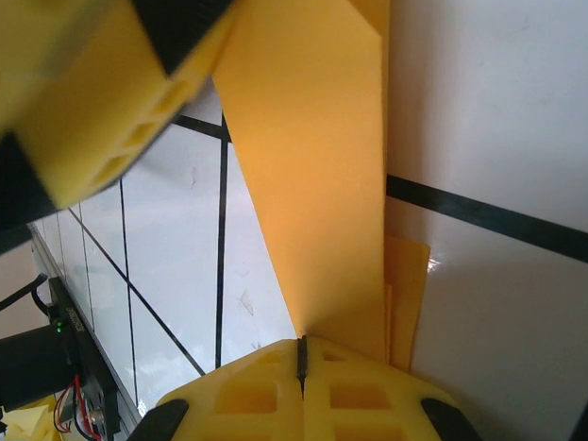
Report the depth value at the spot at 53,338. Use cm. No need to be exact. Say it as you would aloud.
Thirty-four centimetres
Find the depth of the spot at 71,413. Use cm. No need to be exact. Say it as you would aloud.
Thirty-four centimetres
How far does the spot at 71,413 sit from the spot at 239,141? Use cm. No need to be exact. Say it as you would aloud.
Thirty-seven centimetres
